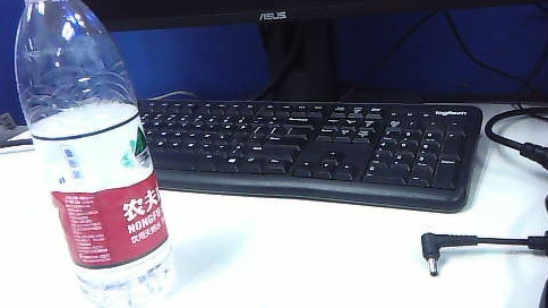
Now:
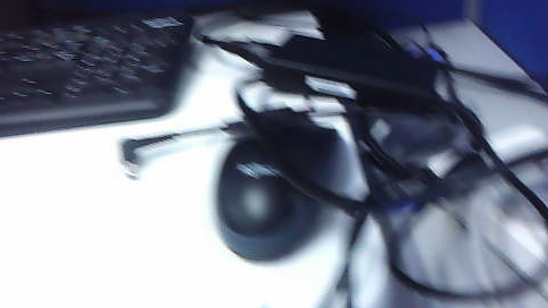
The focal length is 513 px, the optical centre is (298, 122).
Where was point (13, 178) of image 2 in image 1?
[318, 242]
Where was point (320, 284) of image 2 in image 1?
out of view
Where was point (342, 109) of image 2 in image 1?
out of view
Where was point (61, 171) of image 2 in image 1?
[360, 246]
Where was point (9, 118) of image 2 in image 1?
[315, 184]
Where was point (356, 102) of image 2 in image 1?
out of view
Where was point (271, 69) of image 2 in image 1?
out of view
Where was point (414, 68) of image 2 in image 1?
out of view
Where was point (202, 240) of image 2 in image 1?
out of view
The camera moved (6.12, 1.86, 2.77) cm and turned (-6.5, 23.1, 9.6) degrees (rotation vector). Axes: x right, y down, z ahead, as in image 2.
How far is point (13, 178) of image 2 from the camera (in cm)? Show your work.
In image 1: (318, 242)
Lens distortion: small
Without the rotation = (318, 242) rotated by (6.5, -23.1, -9.6) degrees = (121, 200)
Shift in x = 121 - 13 = 108 px
Pixels from centre = 121 - 298 = -177 px
Depth = (focal length × move right - pixels from centre × move ahead) / shift = (513 × 6.12 - (-177) × 2.77) / 108 = (3139.56 - (-490.29)) / 108 = 3629.85 / 108 = 33.6 cm
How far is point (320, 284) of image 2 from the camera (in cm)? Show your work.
In image 1: out of view, so can't triangulate
Depth by eye ≈ 23.6 cm
